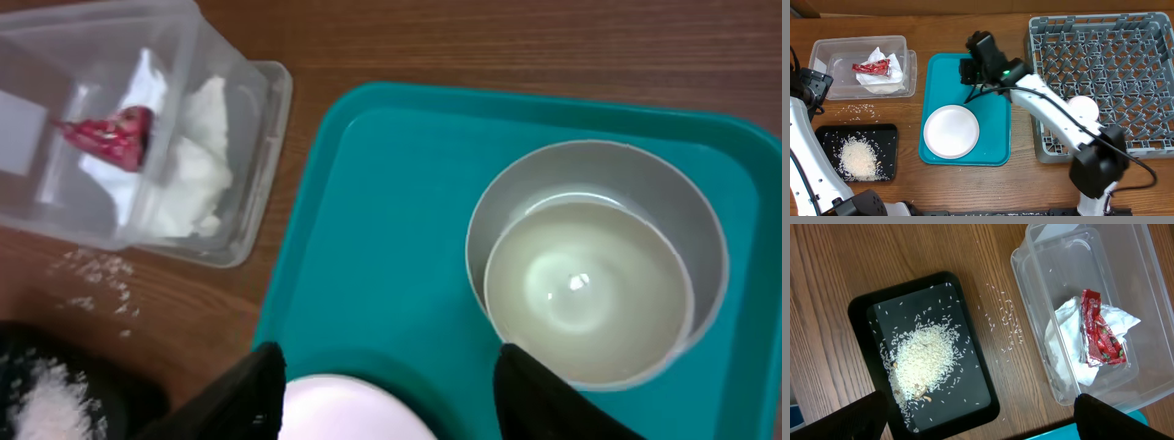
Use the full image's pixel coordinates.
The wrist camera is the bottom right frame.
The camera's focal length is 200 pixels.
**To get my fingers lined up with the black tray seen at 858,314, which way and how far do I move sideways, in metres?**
For the black tray seen at 858,314: 0.212 metres left.

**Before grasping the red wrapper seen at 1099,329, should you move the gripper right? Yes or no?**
yes

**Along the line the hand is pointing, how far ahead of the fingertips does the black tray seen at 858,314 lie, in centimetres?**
The black tray seen at 858,314 is 23.7 centimetres ahead.

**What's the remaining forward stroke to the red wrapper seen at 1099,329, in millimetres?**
I'd say 231 millimetres.

